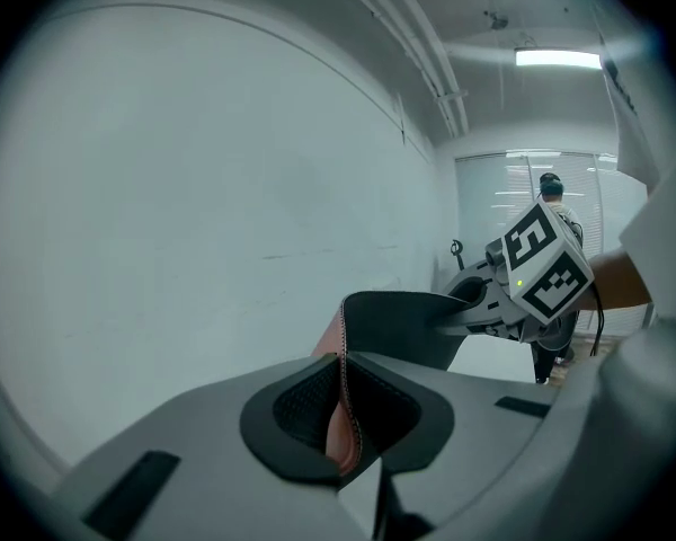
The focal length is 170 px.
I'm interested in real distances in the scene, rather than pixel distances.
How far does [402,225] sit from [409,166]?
2.175 ft

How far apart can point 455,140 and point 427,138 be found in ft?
2.059

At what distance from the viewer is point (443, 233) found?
2.269 meters

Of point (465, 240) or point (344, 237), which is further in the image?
point (465, 240)

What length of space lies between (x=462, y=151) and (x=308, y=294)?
314.7 centimetres

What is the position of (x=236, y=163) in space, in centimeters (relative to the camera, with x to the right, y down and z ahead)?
(-31.4, -33.2, 43.0)

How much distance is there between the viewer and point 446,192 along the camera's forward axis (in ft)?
7.504

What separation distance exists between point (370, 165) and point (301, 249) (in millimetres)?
742

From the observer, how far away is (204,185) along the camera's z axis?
1.222ft

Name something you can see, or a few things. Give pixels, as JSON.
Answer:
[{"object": "person", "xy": [552, 194]}]

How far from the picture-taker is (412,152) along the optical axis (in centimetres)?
146.6

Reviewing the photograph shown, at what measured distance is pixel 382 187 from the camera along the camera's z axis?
1.055 m

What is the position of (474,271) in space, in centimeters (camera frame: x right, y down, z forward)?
(17.7, 0.0, 18.6)

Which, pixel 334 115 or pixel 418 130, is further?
pixel 418 130

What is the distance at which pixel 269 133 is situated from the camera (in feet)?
1.624

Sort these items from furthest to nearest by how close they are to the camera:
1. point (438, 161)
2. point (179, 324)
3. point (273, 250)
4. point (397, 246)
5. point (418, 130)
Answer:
1. point (438, 161)
2. point (418, 130)
3. point (397, 246)
4. point (273, 250)
5. point (179, 324)

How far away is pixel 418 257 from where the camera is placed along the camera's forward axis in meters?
1.546

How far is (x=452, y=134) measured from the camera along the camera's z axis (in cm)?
197.3
